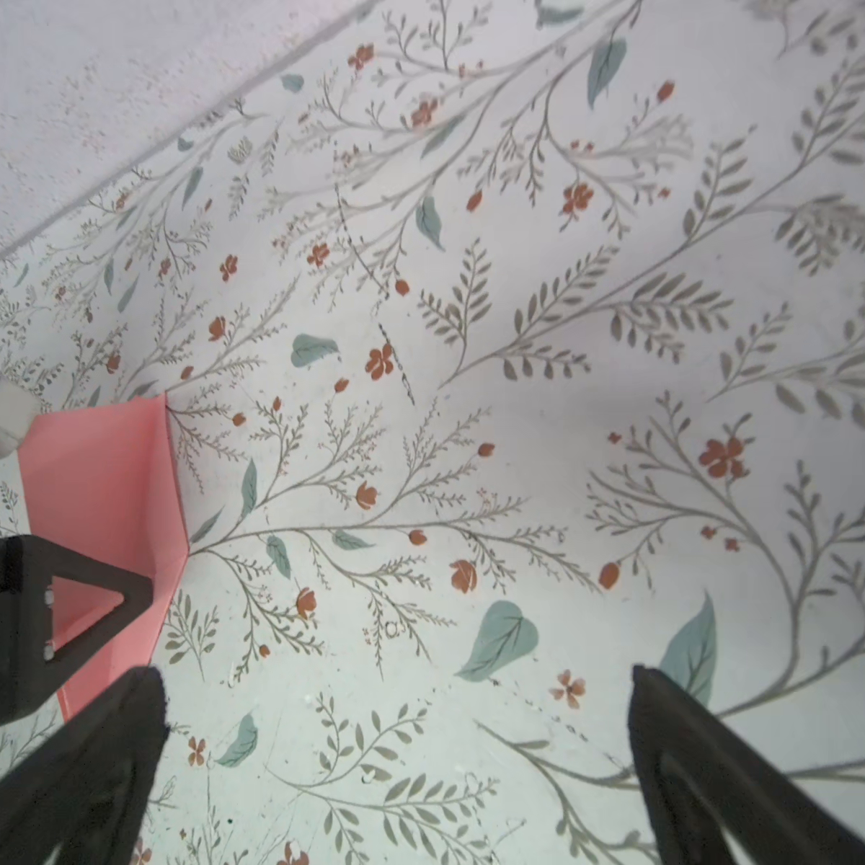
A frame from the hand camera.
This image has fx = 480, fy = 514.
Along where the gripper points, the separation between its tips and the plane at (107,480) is 17.2 cm.
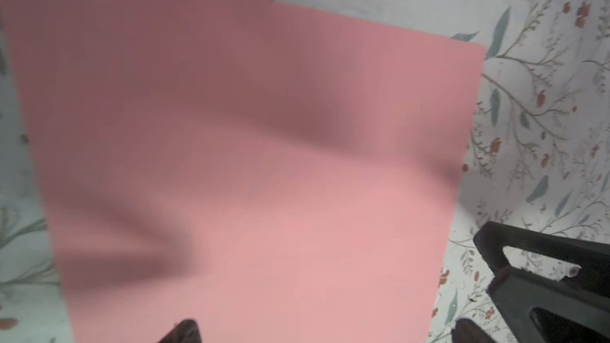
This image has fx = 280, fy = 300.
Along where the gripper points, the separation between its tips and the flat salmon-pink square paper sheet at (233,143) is 3.9 cm.
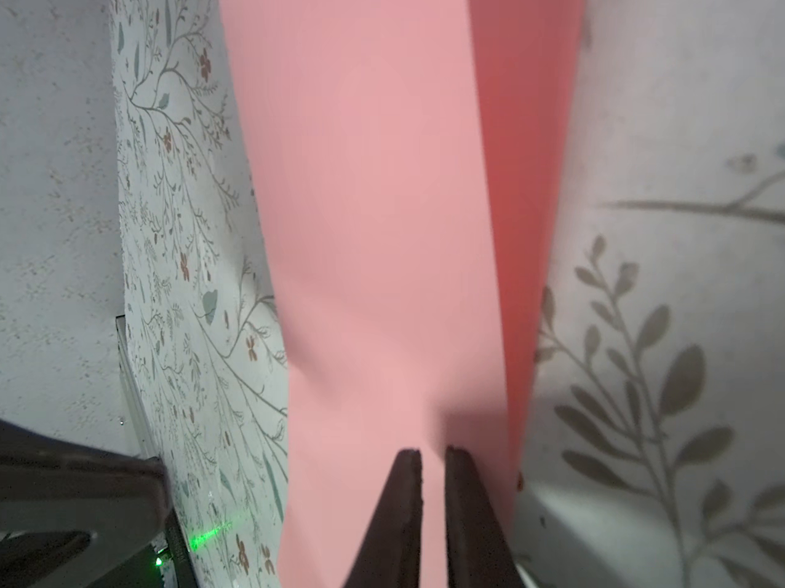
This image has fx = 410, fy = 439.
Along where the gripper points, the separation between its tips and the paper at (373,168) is 3.4 cm.
